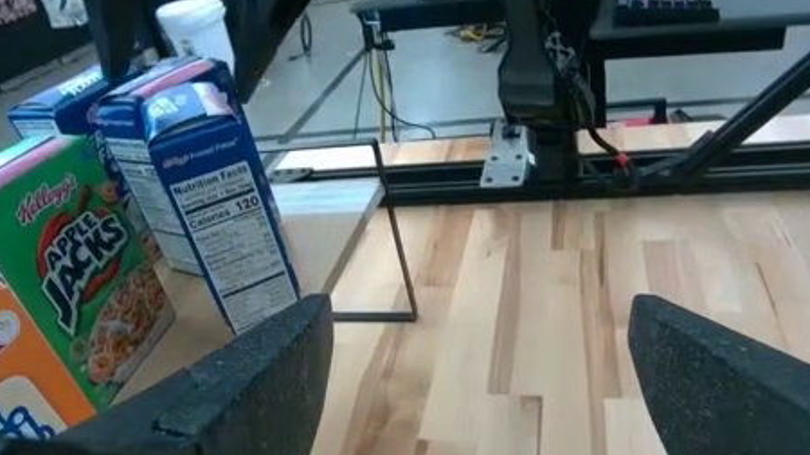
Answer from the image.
Counting only the direction the gripper points, the blue cereal box at x=202, y=148 is ahead of the jaw tips by 16.0 cm.
From the lens, the green cereal box at x=22, y=223 is about 25.1 cm away.
Relative to the jaws, the side-to-side position of the green cereal box at x=22, y=223 is 18.8 cm to the left.
To reach the blue cereal box at x=202, y=148, the hand has to go left.
